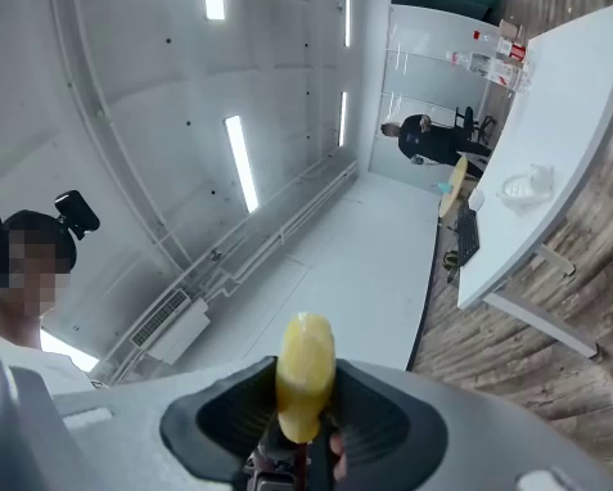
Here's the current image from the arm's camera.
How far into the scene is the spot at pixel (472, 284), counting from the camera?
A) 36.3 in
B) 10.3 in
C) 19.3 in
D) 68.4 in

C

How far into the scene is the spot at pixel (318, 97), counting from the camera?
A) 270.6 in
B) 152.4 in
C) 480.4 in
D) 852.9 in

B

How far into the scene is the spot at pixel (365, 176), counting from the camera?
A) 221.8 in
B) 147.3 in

A

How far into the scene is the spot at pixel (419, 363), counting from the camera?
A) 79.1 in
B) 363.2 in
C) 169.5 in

A

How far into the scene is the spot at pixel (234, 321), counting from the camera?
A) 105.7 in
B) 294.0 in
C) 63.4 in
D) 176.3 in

A

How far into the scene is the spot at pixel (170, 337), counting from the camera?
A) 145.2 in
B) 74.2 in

B

